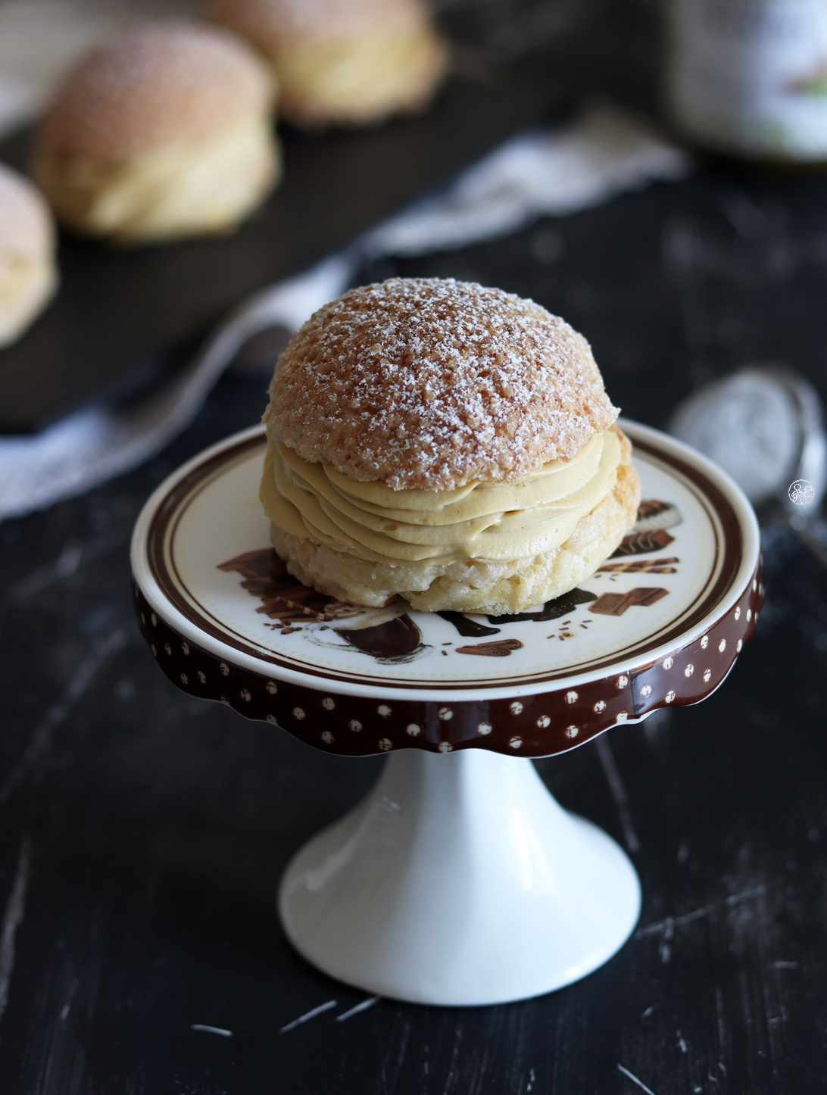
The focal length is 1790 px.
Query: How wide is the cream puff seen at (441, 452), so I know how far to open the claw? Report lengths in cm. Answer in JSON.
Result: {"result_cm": 8.4}
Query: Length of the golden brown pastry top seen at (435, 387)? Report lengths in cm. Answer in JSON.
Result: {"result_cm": 7.3}
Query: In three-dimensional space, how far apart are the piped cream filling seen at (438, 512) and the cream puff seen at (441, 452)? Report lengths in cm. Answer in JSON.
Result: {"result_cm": 1.3}
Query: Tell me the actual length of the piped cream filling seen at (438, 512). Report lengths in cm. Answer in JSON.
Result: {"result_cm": 7.6}
